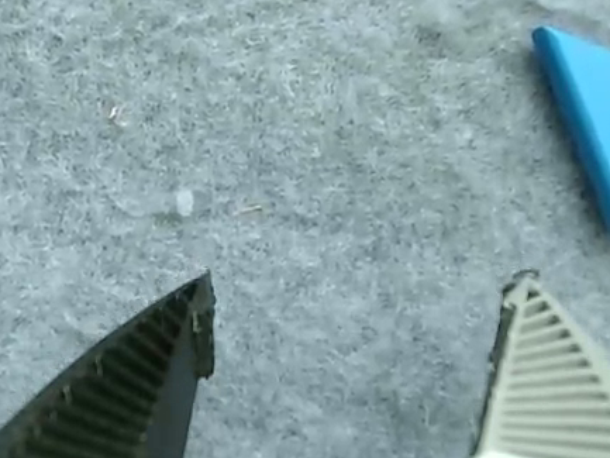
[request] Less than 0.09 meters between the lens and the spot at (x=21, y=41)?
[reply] Nope.
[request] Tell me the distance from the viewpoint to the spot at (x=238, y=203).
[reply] Approx. 0.141 meters.
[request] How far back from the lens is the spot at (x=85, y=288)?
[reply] Approx. 0.142 meters.
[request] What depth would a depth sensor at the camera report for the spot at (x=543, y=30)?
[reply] Approx. 0.132 meters.
